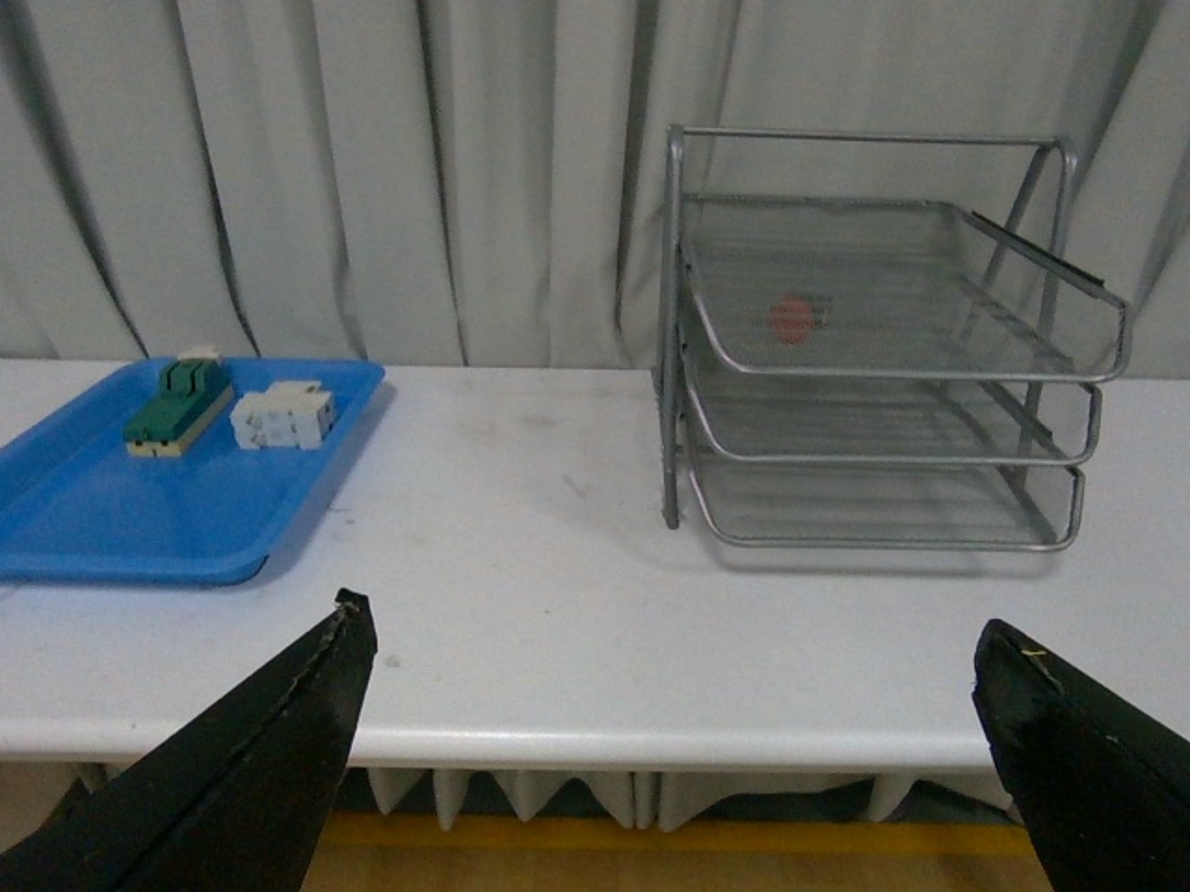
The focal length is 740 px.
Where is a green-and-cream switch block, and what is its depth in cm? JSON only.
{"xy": [177, 406], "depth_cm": 63.7}
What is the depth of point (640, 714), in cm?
40.5
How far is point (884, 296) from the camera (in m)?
0.68
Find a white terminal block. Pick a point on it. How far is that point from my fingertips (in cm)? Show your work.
Where the fingertips would meet: at (659, 613), depth ≈ 10.2 cm
White terminal block: at (285, 413), depth ≈ 61.8 cm
Forward = object depth − fingertip depth = 61.8 − 10.2 = 51.6 cm
Right of the fingertips ≈ -26.7 cm
Down from the fingertips ≈ -5.8 cm
Total distance = √(forward² + right² + down²) = √(51.6² + (-26.7)² + (-5.8)²) = 58.4 cm
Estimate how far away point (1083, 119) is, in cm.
63.7
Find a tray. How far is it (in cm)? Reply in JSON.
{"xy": [112, 513], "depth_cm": 55.8}
